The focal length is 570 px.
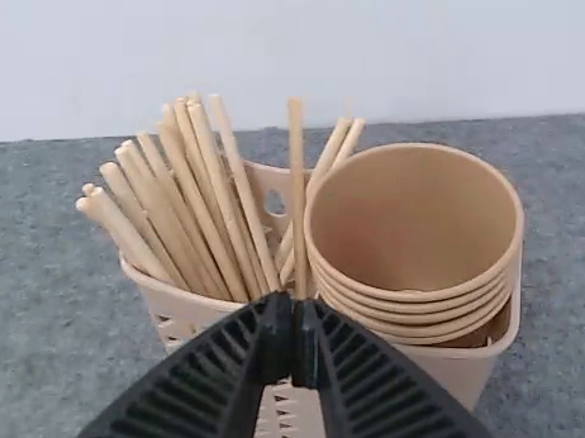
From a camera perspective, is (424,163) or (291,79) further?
(291,79)

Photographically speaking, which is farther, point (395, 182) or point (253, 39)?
point (253, 39)

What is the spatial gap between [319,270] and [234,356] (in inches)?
3.23

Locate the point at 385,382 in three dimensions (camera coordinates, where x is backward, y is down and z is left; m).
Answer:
(-0.100, 0.028, -0.016)

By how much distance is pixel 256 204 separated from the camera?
249 millimetres

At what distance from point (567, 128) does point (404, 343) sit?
33.1cm

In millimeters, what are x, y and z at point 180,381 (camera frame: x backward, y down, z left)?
(-99, 27, 19)

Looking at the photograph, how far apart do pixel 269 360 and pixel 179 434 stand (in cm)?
3.3

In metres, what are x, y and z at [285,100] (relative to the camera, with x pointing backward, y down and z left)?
(-0.477, -0.099, 0.006)

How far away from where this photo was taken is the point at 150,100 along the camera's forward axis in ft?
1.582

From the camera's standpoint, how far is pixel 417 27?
1.389ft

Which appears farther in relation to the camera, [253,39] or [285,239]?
[253,39]

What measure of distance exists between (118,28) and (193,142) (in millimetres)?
258

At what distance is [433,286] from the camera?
9.57 inches

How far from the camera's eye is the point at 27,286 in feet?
1.314

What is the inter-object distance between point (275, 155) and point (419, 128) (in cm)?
12.0

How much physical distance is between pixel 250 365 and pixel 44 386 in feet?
0.960

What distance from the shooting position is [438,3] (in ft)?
1.342

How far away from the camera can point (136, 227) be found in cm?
20.8

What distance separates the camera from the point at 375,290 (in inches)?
6.96

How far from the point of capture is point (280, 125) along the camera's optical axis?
0.496 meters
